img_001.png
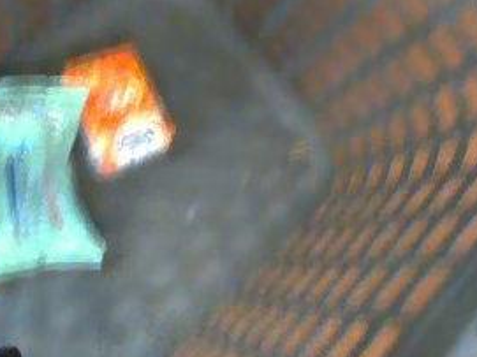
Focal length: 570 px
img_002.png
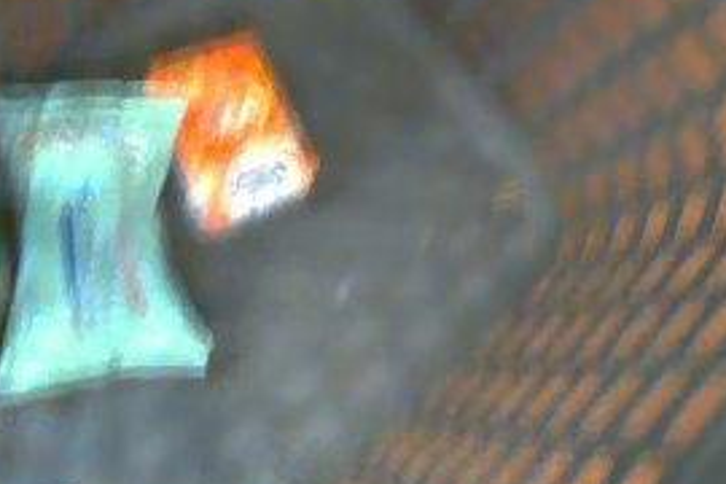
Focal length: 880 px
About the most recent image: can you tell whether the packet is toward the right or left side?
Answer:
left
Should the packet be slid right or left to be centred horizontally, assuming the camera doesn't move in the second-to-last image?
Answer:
right
